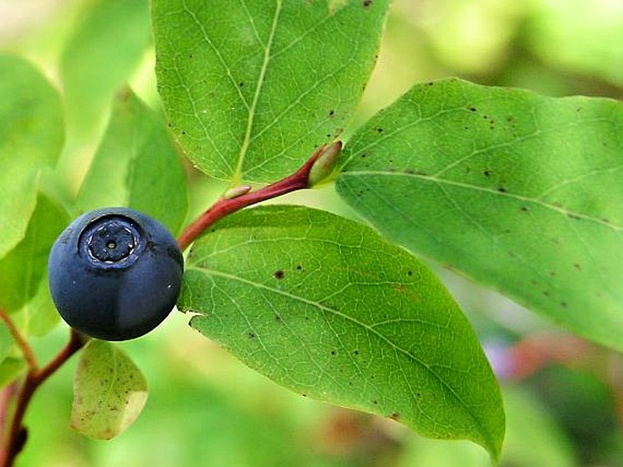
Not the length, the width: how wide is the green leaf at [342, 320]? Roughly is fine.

1cm.

